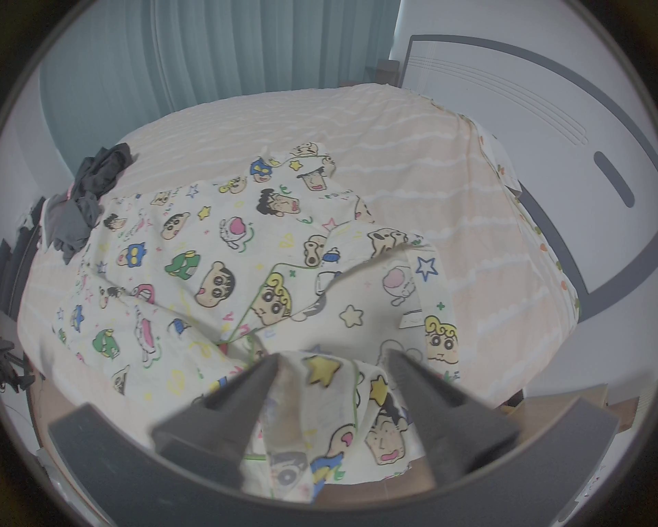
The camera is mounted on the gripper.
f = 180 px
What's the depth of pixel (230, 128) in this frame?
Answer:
41.3 centimetres
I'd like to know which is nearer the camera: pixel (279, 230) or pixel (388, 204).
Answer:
pixel (279, 230)
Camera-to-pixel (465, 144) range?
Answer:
28.8 centimetres
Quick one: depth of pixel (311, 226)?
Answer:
21.8 centimetres
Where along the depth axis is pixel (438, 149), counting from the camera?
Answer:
29.0 centimetres
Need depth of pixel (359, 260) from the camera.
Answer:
17.1 centimetres
